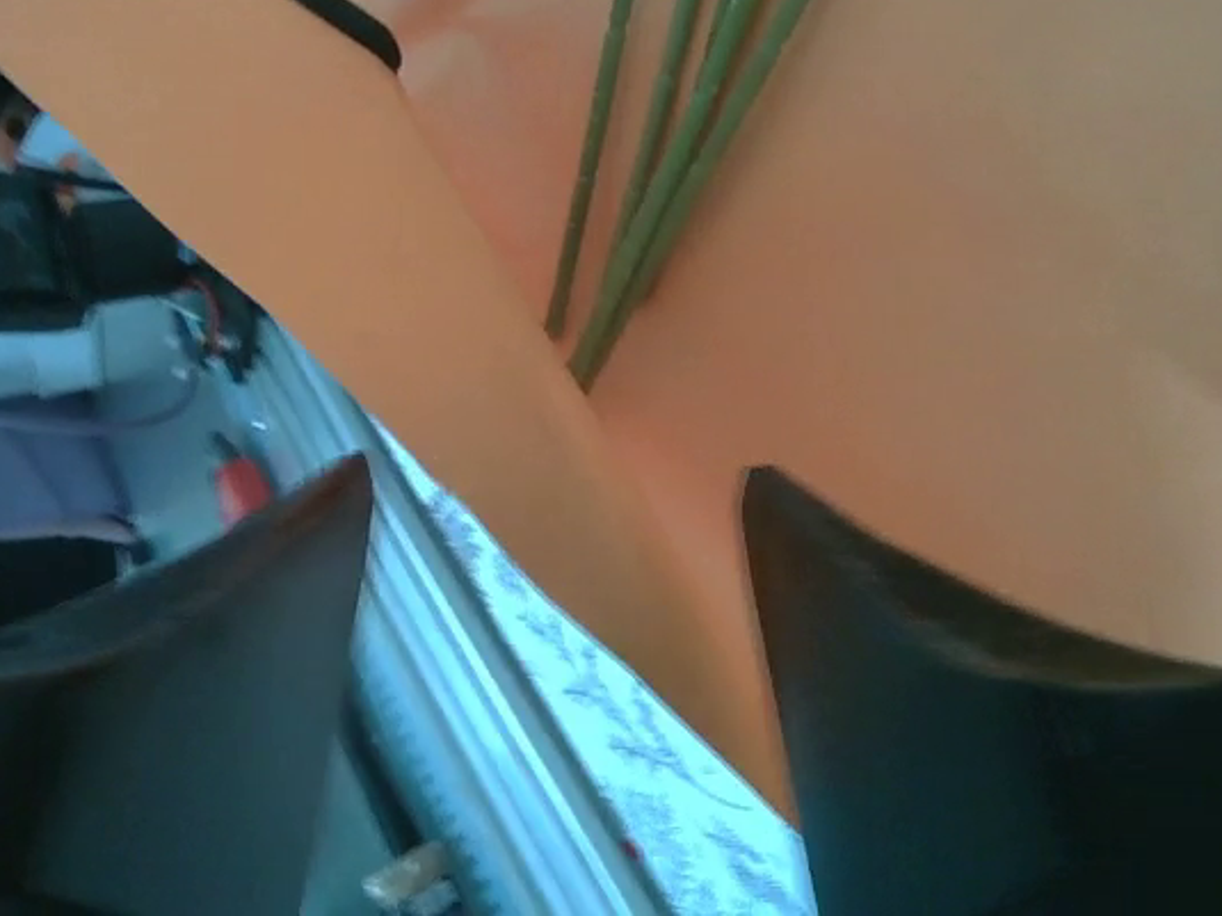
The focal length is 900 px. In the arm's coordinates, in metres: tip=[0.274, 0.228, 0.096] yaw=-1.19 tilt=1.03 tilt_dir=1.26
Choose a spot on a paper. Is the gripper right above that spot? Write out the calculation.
Paper: at (1019, 231)
Spot straight below the gripper: (853, 386)
Offset right in the image ≈ 0.032 m
Offset up in the image ≈ 0.038 m
Image right, in the arm's axes = (cos(yaw), sin(yaw)) = (cos(-1.19), sin(-1.19)) = (0.372, -0.928)
Image up, in the arm's axes = (-sin(yaw), cos(yaw)) = (0.928, 0.372)
Move = offset right · image right + offset up · image up = 0.032 · (0.372, -0.928) + 0.038 · (0.928, 0.372) = (0.047, -0.016) m
Goal = tip + move = (0.274, 0.228) + (0.047, -0.016) = (0.321, 0.212) m
Length of the move = √(0.047² + (-0.016)²) = 0.050 m
Lined up (within 0.02 m)? 0.050 ≥ 0.02, so no
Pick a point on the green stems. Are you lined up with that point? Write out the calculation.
Green stems: at (709, 103)
Spot straight below the gripper: (853, 386)
Offset right in the image ≈ -0.044 m
Offset up in the image ≈ 0.060 m
Image right, in the arm's axes = (cos(yaw), sin(yaw)) = (cos(-1.19), sin(-1.19)) = (0.372, -0.928)
Image up, in the arm's axes = (-sin(yaw), cos(yaw)) = (0.928, 0.372)
Move = offset right · image right + offset up · image up = -0.044 · (0.372, -0.928) + 0.060 · (0.928, 0.372) = (0.039, 0.063) m
Goal = tip + move = (0.274, 0.228) + (0.039, 0.063) = (0.313, 0.291) m
Length of the move = √(0.039² + 0.063²) = 0.074 m
Lined up (within 0.02 m)? 0.074 ≥ 0.02, so no
